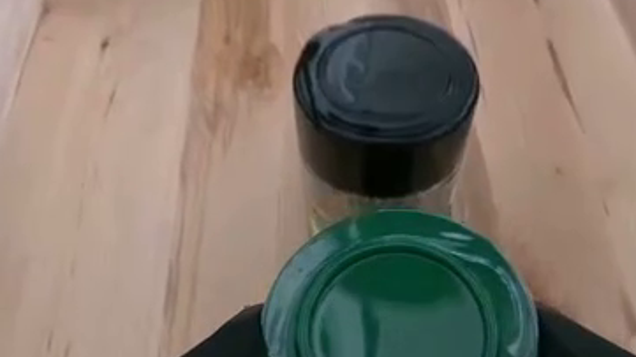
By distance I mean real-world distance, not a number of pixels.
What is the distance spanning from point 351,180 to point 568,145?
15.6 cm

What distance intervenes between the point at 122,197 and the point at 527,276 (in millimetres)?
172

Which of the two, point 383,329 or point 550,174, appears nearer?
point 383,329

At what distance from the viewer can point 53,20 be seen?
32.7cm

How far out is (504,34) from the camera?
300mm

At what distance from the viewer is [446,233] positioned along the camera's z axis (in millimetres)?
95

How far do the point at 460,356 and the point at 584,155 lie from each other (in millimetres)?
197

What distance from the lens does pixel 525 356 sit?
0.274ft

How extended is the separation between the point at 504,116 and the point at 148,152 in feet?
0.540

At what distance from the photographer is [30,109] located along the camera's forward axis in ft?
0.939

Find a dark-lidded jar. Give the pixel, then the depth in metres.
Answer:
(384,104), 0.132 metres

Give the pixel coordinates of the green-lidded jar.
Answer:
(400, 342)

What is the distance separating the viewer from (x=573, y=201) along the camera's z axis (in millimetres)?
235

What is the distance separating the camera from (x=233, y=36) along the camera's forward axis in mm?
310

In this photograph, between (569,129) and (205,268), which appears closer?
(205,268)

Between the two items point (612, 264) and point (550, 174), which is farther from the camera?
point (550, 174)

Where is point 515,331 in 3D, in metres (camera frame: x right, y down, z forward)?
(0.030, 0.023, 0.084)

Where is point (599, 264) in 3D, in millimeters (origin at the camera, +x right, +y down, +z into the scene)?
(110, 34, 216)

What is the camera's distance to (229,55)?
0.989 ft
